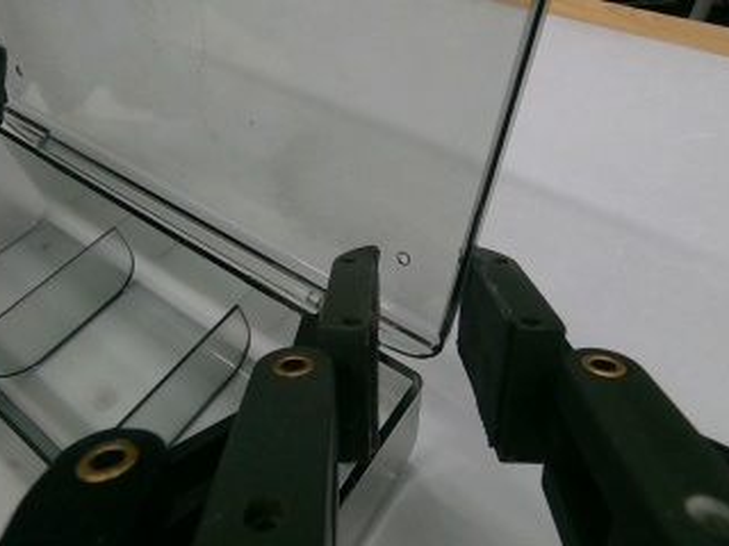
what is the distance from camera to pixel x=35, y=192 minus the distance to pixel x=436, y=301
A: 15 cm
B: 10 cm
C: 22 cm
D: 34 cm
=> B
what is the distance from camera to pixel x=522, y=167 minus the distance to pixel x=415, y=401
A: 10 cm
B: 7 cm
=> A
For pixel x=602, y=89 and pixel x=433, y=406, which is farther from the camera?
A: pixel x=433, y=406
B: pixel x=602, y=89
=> B
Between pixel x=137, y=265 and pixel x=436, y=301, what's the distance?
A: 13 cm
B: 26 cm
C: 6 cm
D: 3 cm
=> A
